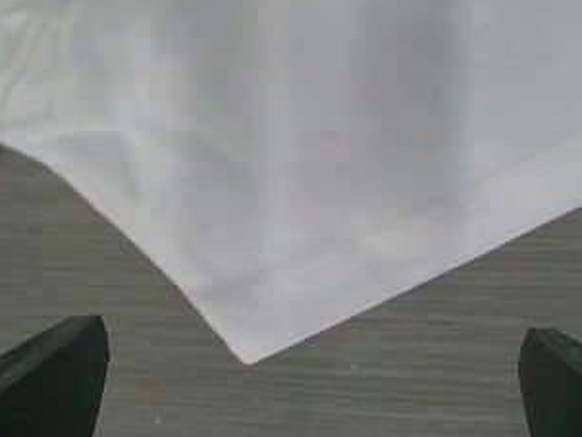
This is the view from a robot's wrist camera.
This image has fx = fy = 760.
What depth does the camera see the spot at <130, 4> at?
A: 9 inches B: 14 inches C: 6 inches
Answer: A: 9 inches
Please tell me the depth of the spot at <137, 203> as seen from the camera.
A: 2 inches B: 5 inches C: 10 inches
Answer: C: 10 inches
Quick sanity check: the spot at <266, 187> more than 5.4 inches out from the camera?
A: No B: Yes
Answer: B: Yes
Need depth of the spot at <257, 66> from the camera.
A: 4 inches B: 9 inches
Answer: B: 9 inches
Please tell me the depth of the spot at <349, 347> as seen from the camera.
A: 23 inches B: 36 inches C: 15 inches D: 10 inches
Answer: D: 10 inches
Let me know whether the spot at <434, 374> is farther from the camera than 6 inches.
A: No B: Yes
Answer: B: Yes
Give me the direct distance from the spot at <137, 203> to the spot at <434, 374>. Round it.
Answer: 4 inches
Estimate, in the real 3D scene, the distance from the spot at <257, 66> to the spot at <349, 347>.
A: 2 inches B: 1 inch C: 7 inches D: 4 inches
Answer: D: 4 inches
